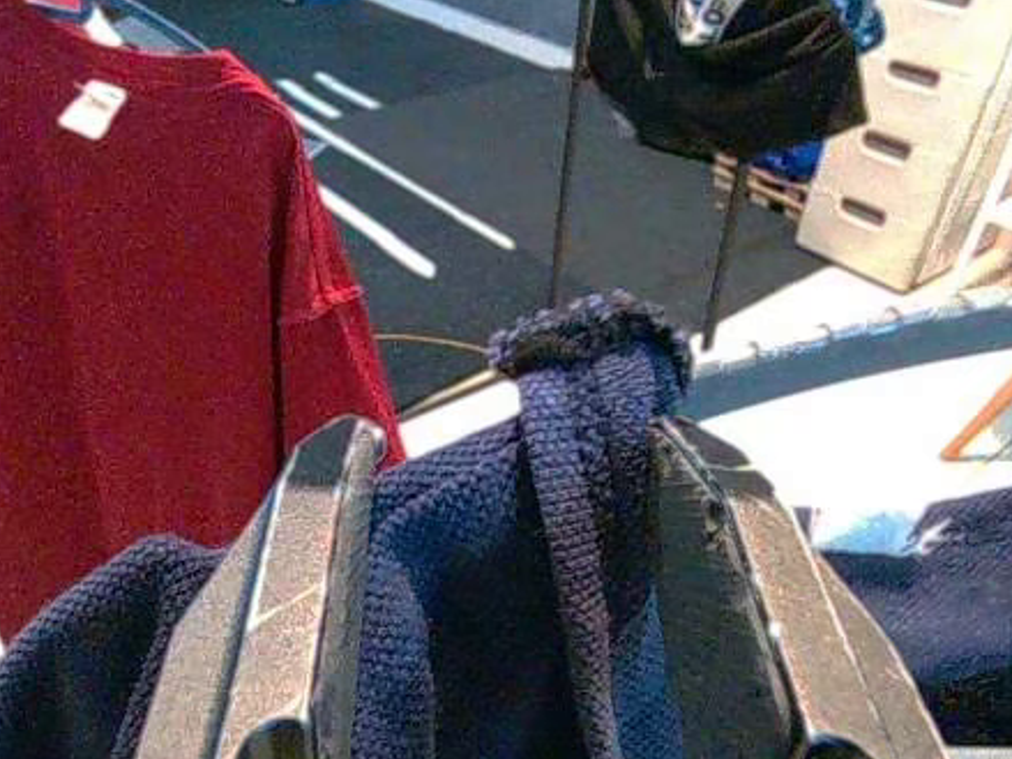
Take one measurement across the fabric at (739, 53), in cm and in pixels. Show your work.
True size ≈ 28.5 cm
Endpoints: (590, 30), (859, 73)
Apparent size = √((859 - 590)² + (73 - 30)²) = 272 px
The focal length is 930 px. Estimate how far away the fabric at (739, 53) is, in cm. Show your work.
Depth = focal length × true size / apparent size = 930 × 28.5 / 272 = 97.4 cm
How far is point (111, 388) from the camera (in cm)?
61.7
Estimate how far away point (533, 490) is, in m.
0.102
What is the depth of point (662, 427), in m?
0.092
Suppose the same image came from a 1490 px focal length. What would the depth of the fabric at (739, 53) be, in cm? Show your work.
Depth = focal length × true size / apparent size = 1490 × 28.5 / 272 = 156.1 cm
